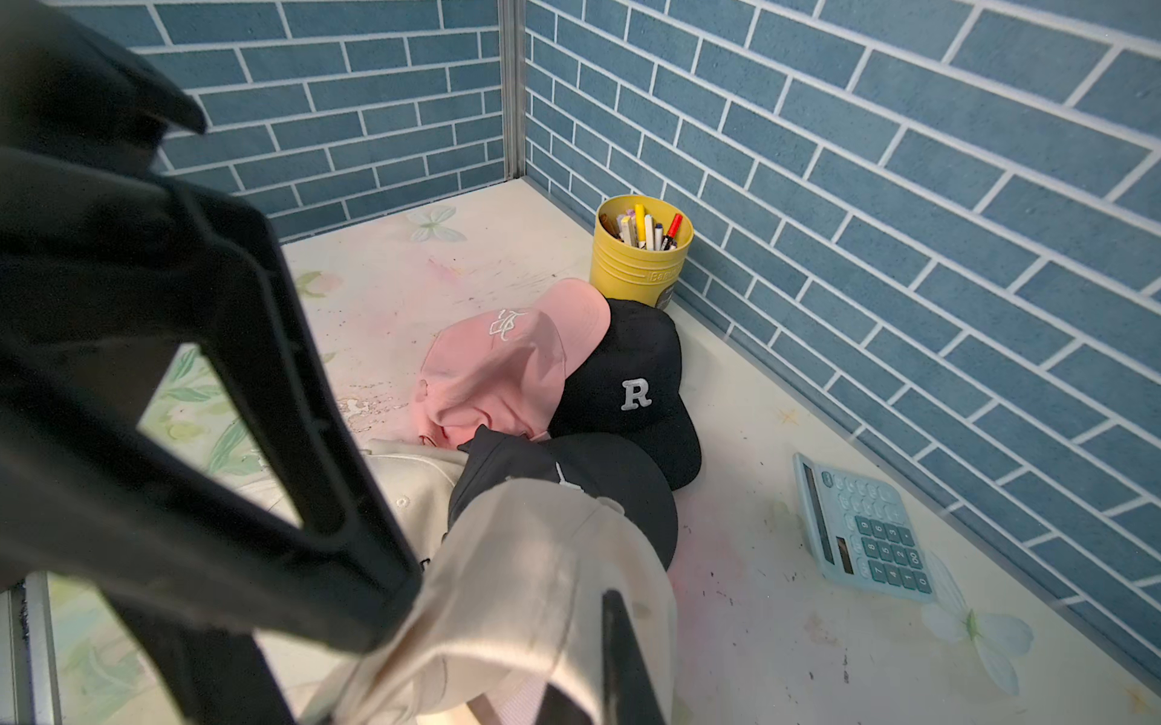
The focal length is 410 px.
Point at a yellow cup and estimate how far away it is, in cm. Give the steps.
Pixel: (630, 273)
Opposite edges: (594, 240), (684, 259)
Size in the image = √((684 − 594)² + (259 − 240)²) = 92 px
Actual size ≈ 10.5 cm
Distance from the camera = focal length × actual size ÷ size in the image = 410 × 10.5 ÷ 92 = 46.8 cm
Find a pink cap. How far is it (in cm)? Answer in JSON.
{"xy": [502, 360], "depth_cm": 38.9}
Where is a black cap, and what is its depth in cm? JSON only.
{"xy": [623, 399], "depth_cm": 43.6}
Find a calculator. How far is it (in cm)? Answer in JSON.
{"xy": [860, 532], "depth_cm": 43.1}
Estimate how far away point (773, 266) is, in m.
0.542
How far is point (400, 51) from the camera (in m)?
0.635
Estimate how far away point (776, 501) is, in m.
0.463
